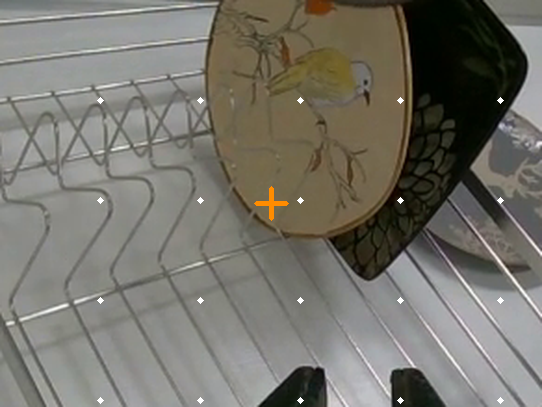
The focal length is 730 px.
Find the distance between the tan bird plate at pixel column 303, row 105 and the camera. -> 498 mm.
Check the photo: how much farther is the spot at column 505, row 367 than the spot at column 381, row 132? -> 70 mm.
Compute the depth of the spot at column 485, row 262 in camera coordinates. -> 581 mm.
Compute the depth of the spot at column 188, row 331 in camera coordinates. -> 470 mm.
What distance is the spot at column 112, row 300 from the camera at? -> 473 mm.
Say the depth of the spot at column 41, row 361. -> 433 mm.
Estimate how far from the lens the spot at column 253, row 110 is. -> 533 mm.
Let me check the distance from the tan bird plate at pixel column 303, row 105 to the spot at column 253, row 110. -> 48 mm.
